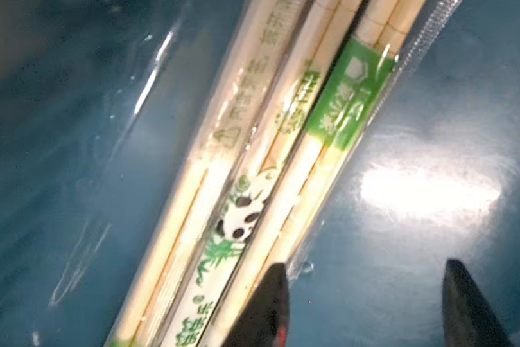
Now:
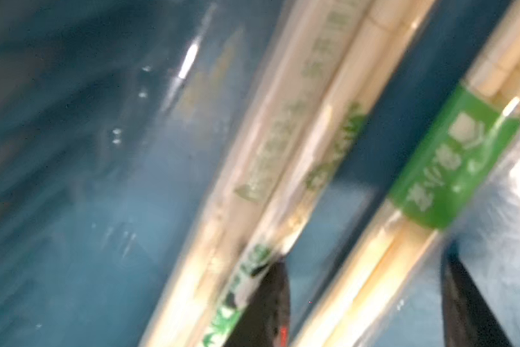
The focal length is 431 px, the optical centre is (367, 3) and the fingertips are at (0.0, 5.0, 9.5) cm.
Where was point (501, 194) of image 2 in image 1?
[403, 132]
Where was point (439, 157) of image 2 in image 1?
[339, 91]
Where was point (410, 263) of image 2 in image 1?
[330, 177]
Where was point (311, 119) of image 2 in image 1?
[273, 78]
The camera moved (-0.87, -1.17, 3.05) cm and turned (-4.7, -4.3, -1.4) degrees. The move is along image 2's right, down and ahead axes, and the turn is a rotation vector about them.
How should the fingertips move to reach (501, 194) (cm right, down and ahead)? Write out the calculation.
Match in image 1: (403, 132)
Lens distortion: small
With the camera's turn undone = (403, 132) rotated by (4.7, 4.3, 1.4) degrees = (432, 96)
Parallax in y = 96 - 194 = -98 px
Pixels from centre = 96 - 3 = 93 px
Depth = (focal length * move down - pixels from centre * move ahead) / parallax = (431 * (-1.17) - 93 * 3.05) / (-98) = (-504.27 - 283.65) / (-98) = -787.92 / (-98) = 8.0 cm
Right of the camera ~ 2.5 cm
Down from the camera ~ 3.3 cm
From the fingertips = (right, down, depth) - fingertips = (2.5, 3.3, 8.0) - (0.0, 5.0, 9.5) = (2.5, -1.7, -1.5) cm
Is that point where the fingertips would close? no
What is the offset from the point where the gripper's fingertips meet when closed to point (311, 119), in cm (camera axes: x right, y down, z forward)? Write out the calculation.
Match in image 1: (273, 78)
Lens distortion: small
With the camera's turn undone = (273, 78) rotated by (4.7, 4.3, 1.4) degrees = (306, 39)
Parallax in y = 39 - 119 = -80 px
Pixels from centre = 39 - 3 = 36 px
Depth = (focal length * move down - pixels from centre * move ahead) / parallax = (431 * (-1.17) - 36 * 3.05) / (-80) = (-504.27 - 109.8) / (-80) = -614.07 / (-80) = 7.7 cm
Right of the camera ~ -1.0 cm
Down from the camera ~ 1.9 cm
From the fingertips = (right, down, depth) - fingertips = (-1.0, 1.9, 7.7) - (0.0, 5.0, 9.5) = (-1.0, -3.1, -1.8) cm
Is that point where the fingertips would close? no
